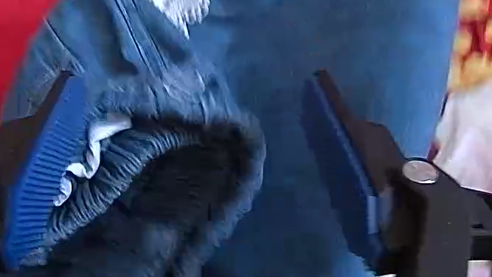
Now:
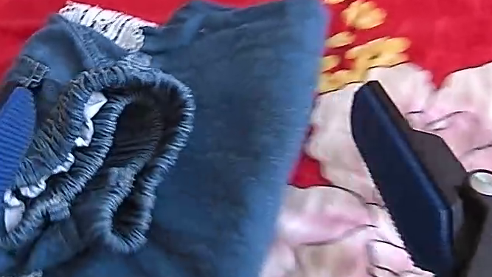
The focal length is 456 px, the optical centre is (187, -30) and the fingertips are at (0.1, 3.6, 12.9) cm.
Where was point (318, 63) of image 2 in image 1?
[448, 49]
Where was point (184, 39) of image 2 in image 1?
[264, 3]
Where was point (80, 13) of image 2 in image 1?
out of view
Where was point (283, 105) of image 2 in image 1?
[402, 119]
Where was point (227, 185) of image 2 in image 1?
[313, 237]
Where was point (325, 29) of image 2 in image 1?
out of view
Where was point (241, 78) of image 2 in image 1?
[342, 72]
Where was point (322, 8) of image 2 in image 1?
out of view
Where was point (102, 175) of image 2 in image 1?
[136, 236]
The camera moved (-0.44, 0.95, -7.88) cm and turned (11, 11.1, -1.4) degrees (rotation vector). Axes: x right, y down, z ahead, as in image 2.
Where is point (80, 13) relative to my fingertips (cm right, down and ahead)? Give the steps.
Same point in image 1: out of view, so can't triangulate
Estimated depth ~ 29.4 cm
Right of the camera ~ -7.1 cm
Down from the camera ~ 2.8 cm
From the fingertips = (right, down, depth) - fingertips = (-7.1, 2.8, 29.4) - (0.1, 3.6, 12.9) = (-7.2, -0.8, 16.5) cm
If I closed now, would that point be between the fingertips? no
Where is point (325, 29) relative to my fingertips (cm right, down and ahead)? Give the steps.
Same point in image 1: out of view, so can't triangulate
Estimated depth ~ 23.4 cm
Right of the camera ~ 7.4 cm
Down from the camera ~ 3.1 cm
From the fingertips = (right, down, depth) - fingertips = (7.4, 3.1, 23.4) - (0.1, 3.6, 12.9) = (7.3, -0.5, 10.5) cm
If I closed now, would that point be between the fingertips? no
